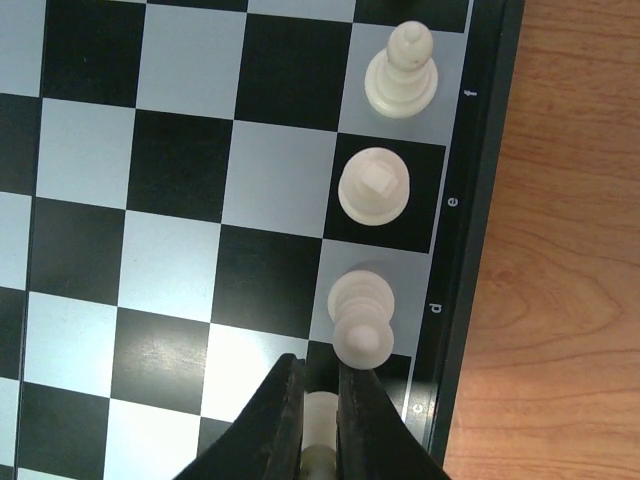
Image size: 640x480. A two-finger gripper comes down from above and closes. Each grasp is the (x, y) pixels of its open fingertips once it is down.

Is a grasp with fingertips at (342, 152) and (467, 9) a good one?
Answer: No

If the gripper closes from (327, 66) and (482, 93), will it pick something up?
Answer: Yes

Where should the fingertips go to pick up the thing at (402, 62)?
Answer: [[336, 64], [471, 103]]

